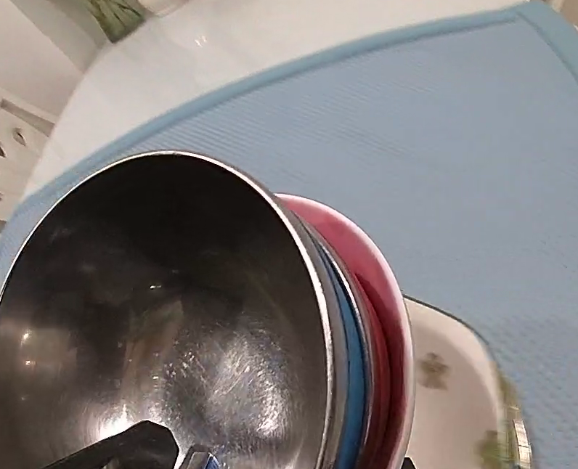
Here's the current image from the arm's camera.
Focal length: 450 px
Which is more close to camera, point (328, 64) or point (62, 366)? Return JSON.
Answer: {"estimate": "point (62, 366)"}
Give me the direct distance from point (175, 99) to point (33, 255). Answer in meters. Return JSON.
Answer: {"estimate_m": 0.519}
Point (33, 255): less than 0.38 meters from camera? Return JSON.
Answer: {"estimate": true}
From the camera's point of view, which is nearer: point (55, 305) or point (572, 322)? Return JSON.
Answer: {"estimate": "point (55, 305)"}
